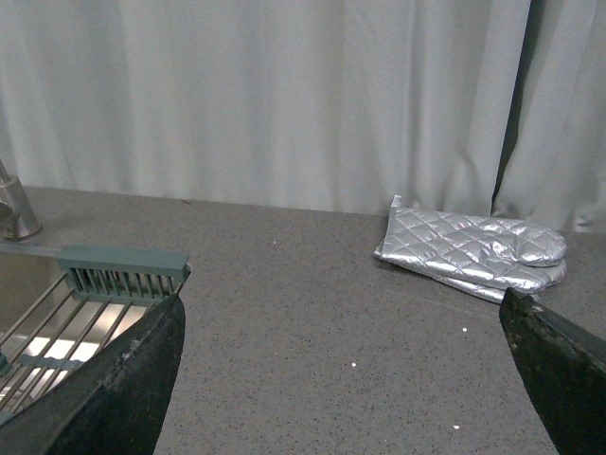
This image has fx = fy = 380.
Question: how far is the spot at pixel (150, 259) from the spot at pixel (323, 24) in real life
[A] 40 cm
[B] 25 cm
Answer: A

Question: How far does the camera sit from the spot at pixel (114, 47)?
[A] 31 cm
[B] 204 cm
[C] 58 cm
[D] 109 cm
Answer: C

Question: what is distance of the spot at pixel (500, 133) to the camera
[A] 22 cm
[B] 56 cm
[C] 14 cm
[D] 35 cm
Answer: B

